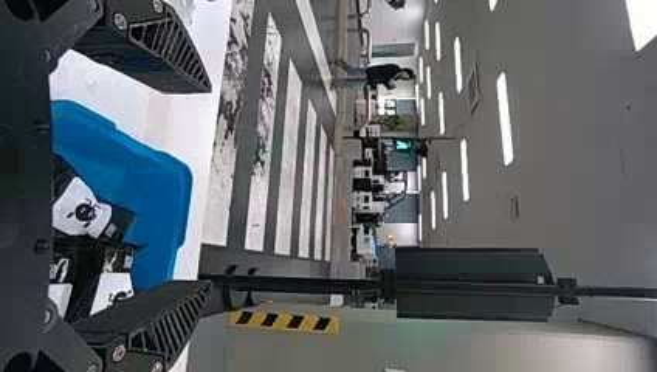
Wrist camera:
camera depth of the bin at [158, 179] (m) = 0.502
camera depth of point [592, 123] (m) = 2.612
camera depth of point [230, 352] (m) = 2.335
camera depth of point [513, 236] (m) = 4.184
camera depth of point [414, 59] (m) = 8.322
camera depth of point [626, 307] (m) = 2.242
